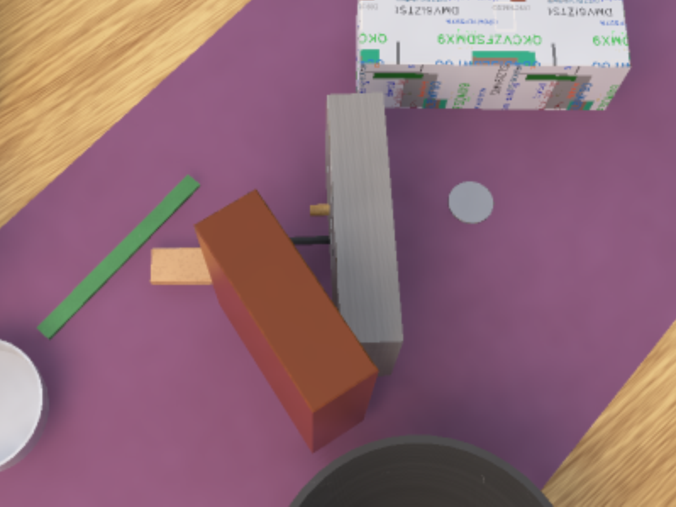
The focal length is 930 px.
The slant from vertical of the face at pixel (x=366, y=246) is 90°.
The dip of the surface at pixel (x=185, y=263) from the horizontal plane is 0°.
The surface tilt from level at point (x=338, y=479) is 64°.
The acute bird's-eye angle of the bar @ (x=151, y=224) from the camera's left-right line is 50°.
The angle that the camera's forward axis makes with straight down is 19°.
